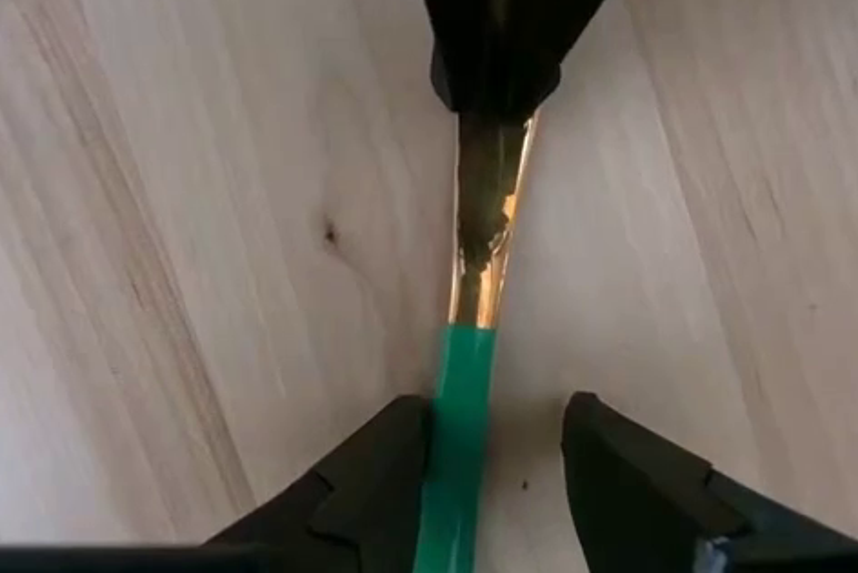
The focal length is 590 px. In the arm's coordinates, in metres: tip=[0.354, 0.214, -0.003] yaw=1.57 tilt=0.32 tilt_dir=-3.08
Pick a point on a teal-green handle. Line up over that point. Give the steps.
Teal-green handle: pixel (453, 466)
Going straight down, the gripper lands at: (499, 416)
Error right in the picture ≈ -0.009 m
Error up in the picture ≈ -0.008 m
Picture right, in the arm's axes = (cos(yaw), sin(yaw)) = (cos(1.57), sin(1.57)) = (0.001, 1.000)
Picture up, in the arm's axes = (-sin(yaw), cos(yaw)) = (-1.000, 0.001)
Move = error right × picture right + error up × picture up = -0.009 × (0.001, 1.000) + (-0.008) × (-1.000, 0.001) = (0.008, -0.009) m
New position = tip + move = (0.354, 0.214) + (0.008, -0.009) = (0.362, 0.205) m
Distance to move = √(0.008² + (-0.009)²) = 0.012 m
Lined up to begin with (within 0.02 m)? 0.012 < 0.02, so yes
